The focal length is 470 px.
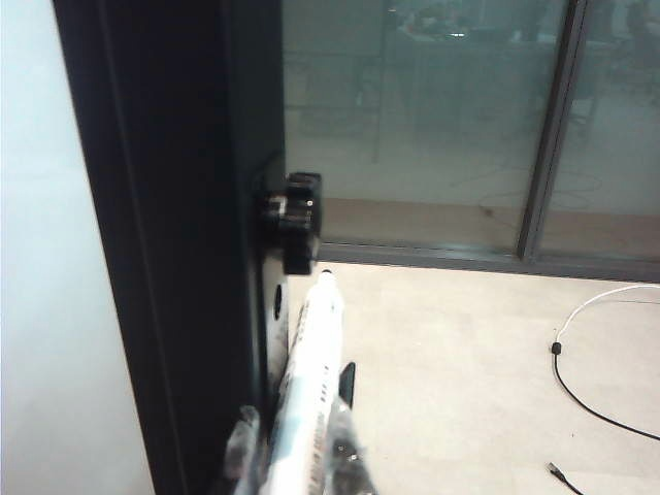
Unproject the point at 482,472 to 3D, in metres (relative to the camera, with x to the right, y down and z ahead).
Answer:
(0.324, 0.504, 1.047)

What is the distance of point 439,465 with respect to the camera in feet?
3.477

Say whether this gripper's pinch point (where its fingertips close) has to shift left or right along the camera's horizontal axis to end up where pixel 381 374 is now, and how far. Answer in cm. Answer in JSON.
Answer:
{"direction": "right", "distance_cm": 13.5}

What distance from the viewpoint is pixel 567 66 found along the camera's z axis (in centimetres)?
148.9

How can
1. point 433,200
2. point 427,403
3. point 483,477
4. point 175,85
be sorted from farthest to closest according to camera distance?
point 433,200 → point 427,403 → point 483,477 → point 175,85

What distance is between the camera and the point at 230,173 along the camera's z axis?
79mm

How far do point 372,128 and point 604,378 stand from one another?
3.505ft

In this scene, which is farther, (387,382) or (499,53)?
(499,53)

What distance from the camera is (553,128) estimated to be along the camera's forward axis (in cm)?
158.0

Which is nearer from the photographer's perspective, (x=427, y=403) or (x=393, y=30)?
(x=427, y=403)

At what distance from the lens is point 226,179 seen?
8.0 cm

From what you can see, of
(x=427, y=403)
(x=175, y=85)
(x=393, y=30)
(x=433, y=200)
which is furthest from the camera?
(x=433, y=200)

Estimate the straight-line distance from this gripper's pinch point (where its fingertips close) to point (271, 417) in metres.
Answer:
0.018

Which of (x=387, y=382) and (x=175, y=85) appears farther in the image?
(x=387, y=382)

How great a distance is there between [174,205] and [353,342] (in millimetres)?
1388

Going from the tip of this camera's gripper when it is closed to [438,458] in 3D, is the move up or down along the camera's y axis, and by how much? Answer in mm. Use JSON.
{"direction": "down", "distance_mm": 448}

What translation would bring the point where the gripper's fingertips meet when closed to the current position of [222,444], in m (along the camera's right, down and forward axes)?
(-0.017, 0.009, 0.013)

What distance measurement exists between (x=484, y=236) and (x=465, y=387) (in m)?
0.721

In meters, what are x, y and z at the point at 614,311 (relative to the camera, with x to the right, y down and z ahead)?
(0.974, 0.231, 1.652)

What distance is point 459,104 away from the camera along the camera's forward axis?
5.266 feet

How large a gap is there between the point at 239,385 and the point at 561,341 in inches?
62.63

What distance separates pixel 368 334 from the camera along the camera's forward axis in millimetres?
1476

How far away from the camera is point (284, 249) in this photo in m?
0.095

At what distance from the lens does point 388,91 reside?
1.603m

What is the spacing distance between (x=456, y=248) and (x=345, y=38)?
0.876 metres

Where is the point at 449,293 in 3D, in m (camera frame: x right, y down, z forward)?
(0.414, 0.173, 1.716)

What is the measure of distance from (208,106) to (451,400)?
127.9 centimetres
